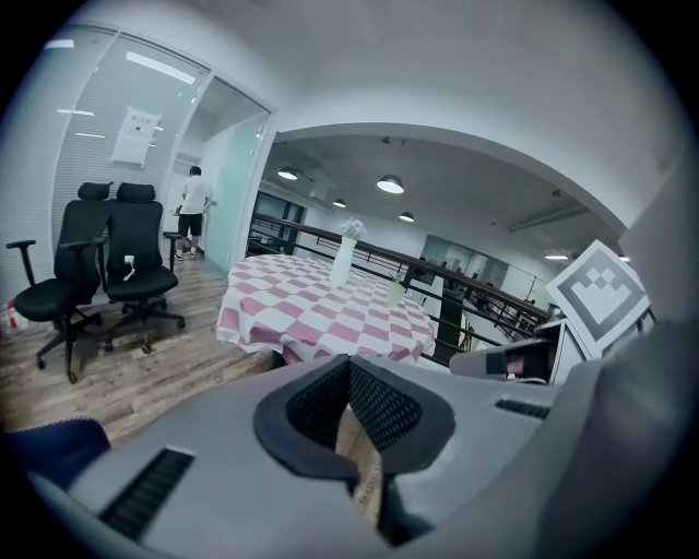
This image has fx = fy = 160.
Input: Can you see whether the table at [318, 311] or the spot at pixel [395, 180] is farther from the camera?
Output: The spot at pixel [395, 180].
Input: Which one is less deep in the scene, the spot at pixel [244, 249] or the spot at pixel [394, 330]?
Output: The spot at pixel [394, 330].
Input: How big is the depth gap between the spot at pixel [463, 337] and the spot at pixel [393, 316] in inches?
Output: 160.7in.
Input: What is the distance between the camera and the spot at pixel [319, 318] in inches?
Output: 18.7in.
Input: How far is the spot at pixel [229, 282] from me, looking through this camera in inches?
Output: 19.9in.
